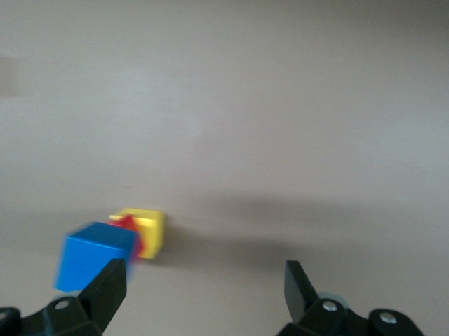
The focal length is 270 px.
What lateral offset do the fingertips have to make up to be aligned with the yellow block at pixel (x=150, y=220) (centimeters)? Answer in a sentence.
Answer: The side offset from the fingertips to the yellow block at pixel (x=150, y=220) works out to 8.3 centimeters left.
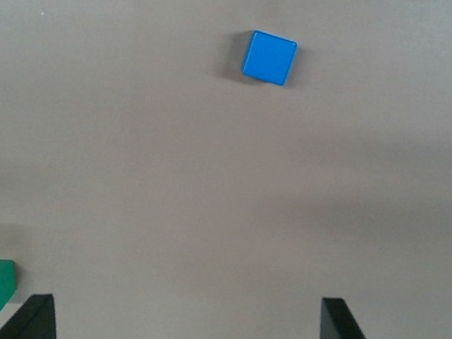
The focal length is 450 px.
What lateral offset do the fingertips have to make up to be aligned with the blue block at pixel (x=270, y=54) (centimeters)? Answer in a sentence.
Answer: The side offset from the fingertips to the blue block at pixel (x=270, y=54) works out to 6.6 centimeters right.
